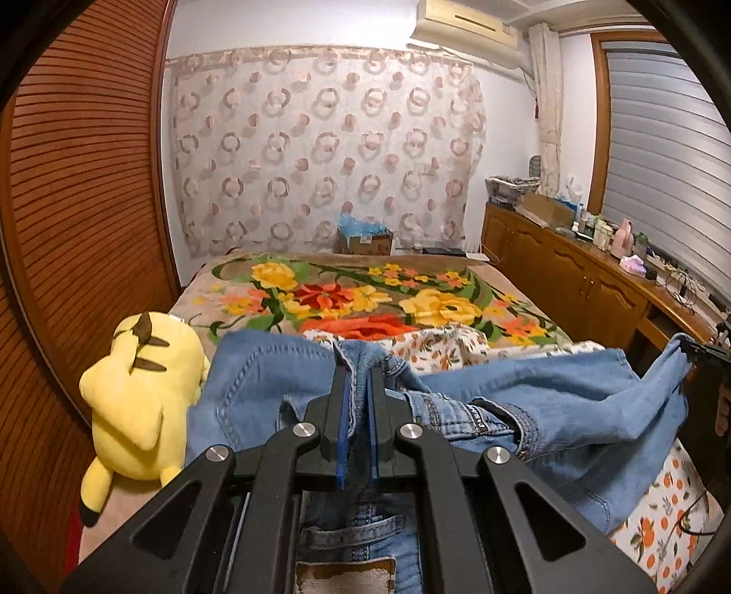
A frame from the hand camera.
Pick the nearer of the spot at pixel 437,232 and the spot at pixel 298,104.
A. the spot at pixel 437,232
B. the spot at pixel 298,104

B.

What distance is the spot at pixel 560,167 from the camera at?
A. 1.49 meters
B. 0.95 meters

A.

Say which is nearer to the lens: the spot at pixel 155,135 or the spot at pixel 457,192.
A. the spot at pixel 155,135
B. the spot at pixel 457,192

A.

